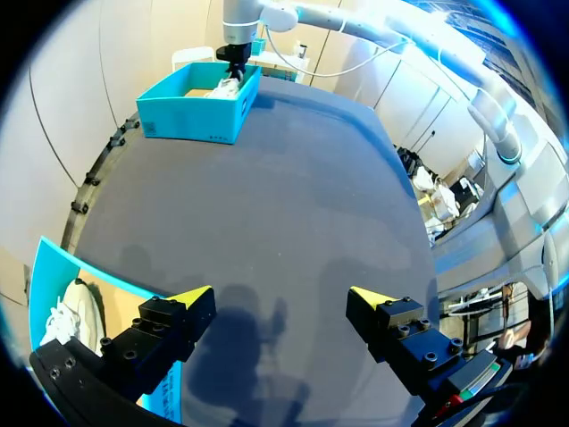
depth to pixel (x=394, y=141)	83.8 in
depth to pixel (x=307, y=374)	9.6 in
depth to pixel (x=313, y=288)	13.2 in
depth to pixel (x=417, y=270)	16.2 in
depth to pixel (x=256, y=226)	14.8 in
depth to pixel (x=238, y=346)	9.9 in
